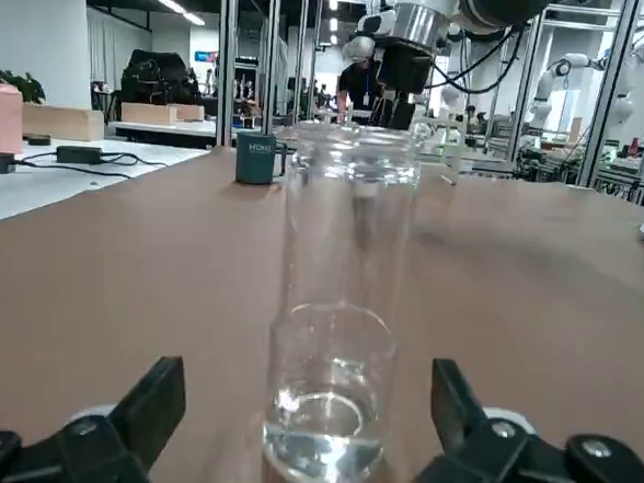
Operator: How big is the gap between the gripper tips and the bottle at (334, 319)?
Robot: 2.0 cm
